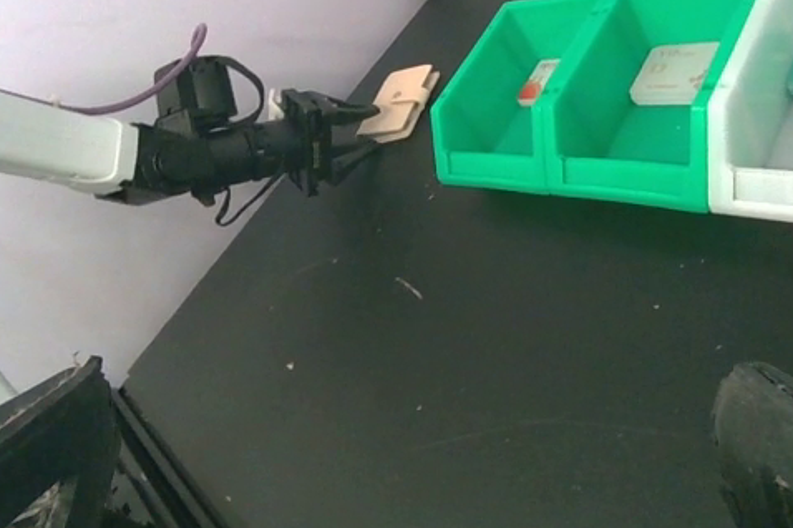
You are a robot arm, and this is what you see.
Compute the depth of the white bin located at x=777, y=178 in camera coordinates.
=> 36.5 cm
Check whether the white bin lies right of the TCP. True or false?
=> True
